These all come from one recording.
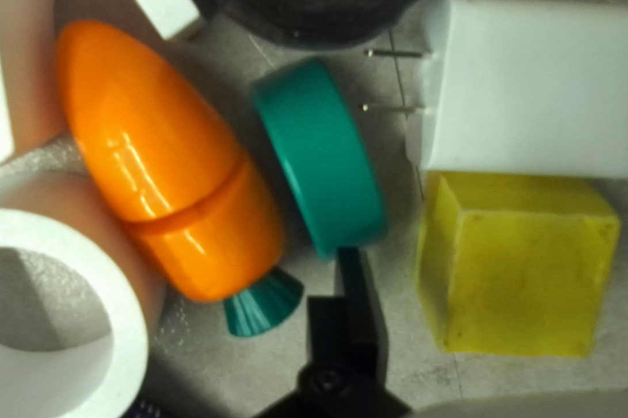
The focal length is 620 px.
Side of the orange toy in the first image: left.
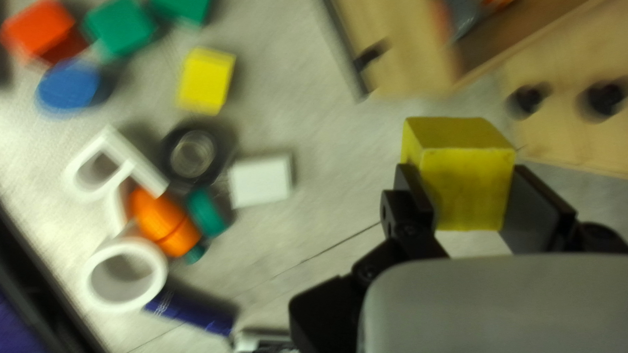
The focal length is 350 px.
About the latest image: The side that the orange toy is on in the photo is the left.
